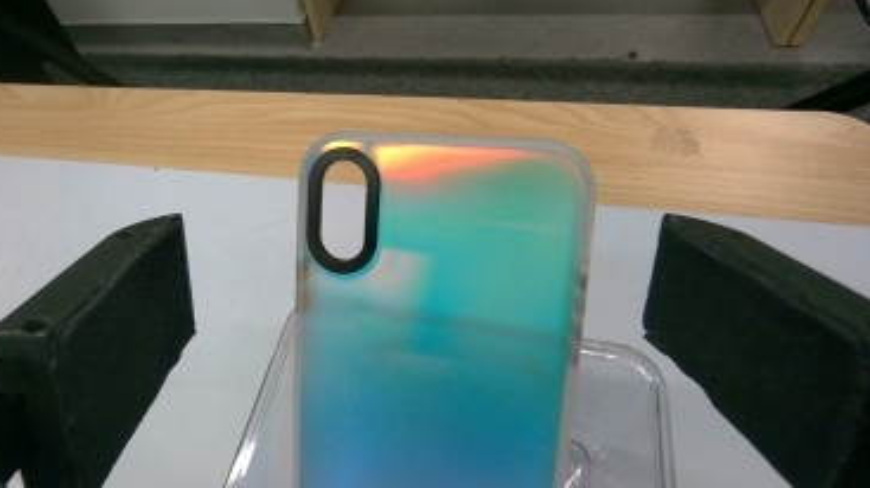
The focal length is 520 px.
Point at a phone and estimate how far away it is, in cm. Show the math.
Position in the image: (439, 311)
Edges: (296, 308), (578, 320)
Apparent span = √((578 − 296)² + (320 − 308)²) = 282 px
True span ≈ 7.2 cm
Depth = focal length × true span / apparent span = 520 × 7.2 / 282 = 13.3 cm
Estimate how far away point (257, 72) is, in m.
1.449
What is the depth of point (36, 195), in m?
0.308
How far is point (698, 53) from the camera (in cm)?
123.5
